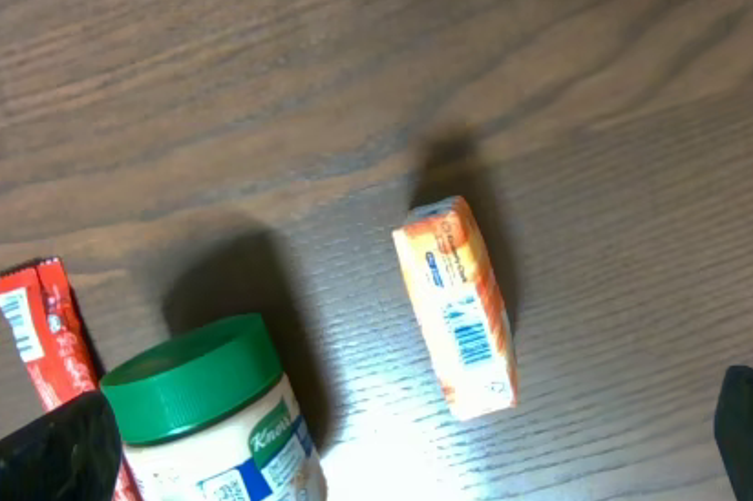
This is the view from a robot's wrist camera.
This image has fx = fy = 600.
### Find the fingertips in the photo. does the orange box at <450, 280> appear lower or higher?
Higher.

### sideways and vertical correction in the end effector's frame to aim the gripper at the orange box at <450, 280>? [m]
0.016 to the right / 0.035 down

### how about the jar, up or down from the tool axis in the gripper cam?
down

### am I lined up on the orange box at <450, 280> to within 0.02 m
No.

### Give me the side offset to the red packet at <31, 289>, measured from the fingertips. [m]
0.170 to the left

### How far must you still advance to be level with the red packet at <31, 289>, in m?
0.157

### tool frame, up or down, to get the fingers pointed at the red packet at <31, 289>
down

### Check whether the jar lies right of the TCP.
No.

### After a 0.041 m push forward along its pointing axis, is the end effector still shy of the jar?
Yes.

